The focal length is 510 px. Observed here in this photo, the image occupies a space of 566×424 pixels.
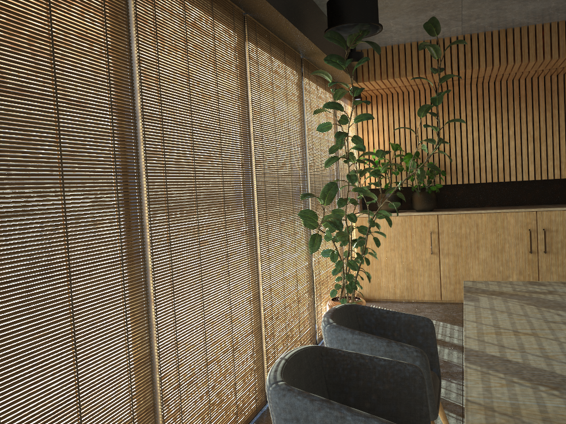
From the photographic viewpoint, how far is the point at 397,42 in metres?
6.52

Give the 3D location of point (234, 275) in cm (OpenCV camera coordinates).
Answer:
(-34, 44, 355)

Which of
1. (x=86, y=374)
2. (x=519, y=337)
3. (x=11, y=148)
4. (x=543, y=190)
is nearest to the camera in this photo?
(x=11, y=148)

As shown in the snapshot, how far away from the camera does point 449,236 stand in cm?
703

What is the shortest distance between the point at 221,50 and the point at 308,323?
113 inches

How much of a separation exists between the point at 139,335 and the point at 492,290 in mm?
2397

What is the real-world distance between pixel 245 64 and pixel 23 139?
2.27 metres

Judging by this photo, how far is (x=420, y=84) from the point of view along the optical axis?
7.19m

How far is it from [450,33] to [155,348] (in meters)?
5.32

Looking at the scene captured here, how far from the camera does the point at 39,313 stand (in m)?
1.92

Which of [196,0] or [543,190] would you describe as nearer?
[196,0]

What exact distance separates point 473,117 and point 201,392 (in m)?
5.95

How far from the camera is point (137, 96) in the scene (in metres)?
2.60

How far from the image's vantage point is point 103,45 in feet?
7.65

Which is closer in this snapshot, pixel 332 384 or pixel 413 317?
pixel 332 384

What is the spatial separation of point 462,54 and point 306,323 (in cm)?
388

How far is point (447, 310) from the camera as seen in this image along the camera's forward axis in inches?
264

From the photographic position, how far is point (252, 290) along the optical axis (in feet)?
12.6

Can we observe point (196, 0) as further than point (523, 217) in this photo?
No

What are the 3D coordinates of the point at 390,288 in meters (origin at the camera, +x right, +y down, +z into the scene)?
(1.54, 1.10, 7.35)

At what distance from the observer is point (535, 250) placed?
6.69 meters

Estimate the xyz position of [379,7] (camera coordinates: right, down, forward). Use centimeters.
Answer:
(98, -207, 517)

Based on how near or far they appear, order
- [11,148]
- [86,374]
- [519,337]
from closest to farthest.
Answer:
[11,148] → [86,374] → [519,337]
